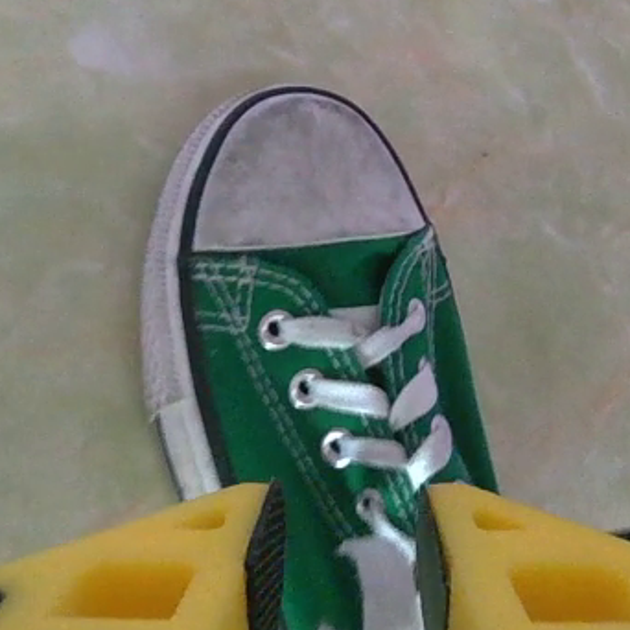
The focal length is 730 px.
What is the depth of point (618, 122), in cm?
34.5
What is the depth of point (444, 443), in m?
0.178
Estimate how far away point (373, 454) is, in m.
0.178
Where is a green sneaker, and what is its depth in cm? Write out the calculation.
Pixel: (308, 367)
Opposite edges: (161, 429), (467, 360)
Size in the image = √((467 - 161)² + (429 - 360)²) = 314 px
Actual size ≈ 8.7 cm
Distance from the camera = focal length · actual size / size in the image = 730 · 8.7 / 314 = 20.2 cm
